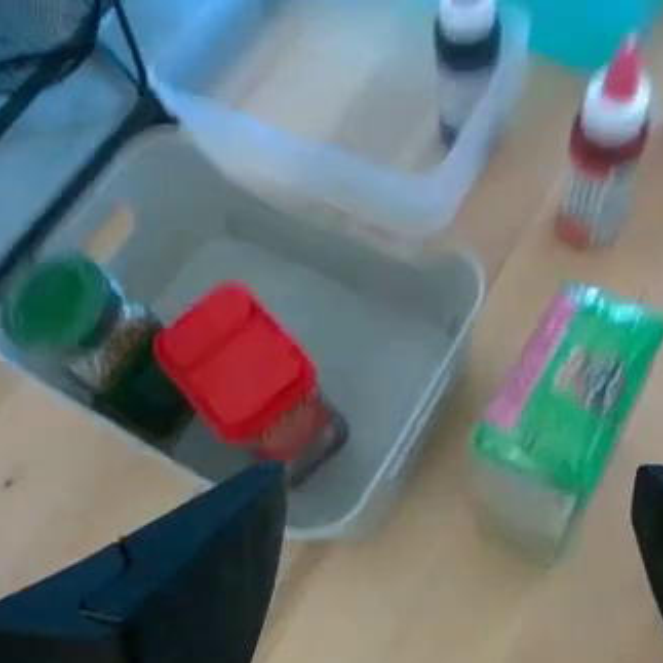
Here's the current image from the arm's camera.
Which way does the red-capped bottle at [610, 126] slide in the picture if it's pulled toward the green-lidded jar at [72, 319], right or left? left
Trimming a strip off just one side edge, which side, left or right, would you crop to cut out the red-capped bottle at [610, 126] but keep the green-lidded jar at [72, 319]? right
